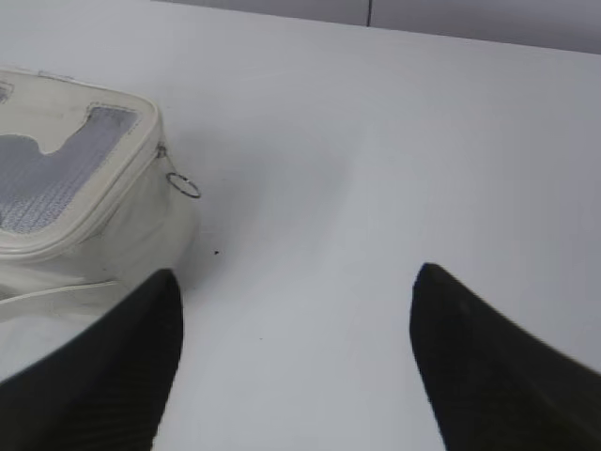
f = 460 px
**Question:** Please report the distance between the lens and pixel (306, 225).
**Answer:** Depth: 432 millimetres.

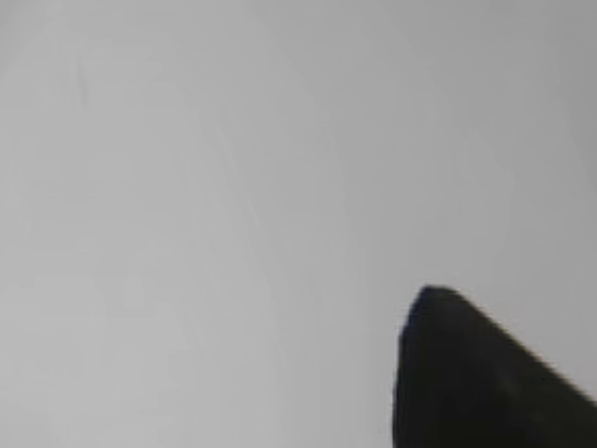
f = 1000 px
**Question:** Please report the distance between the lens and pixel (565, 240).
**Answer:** Depth: 410 millimetres.

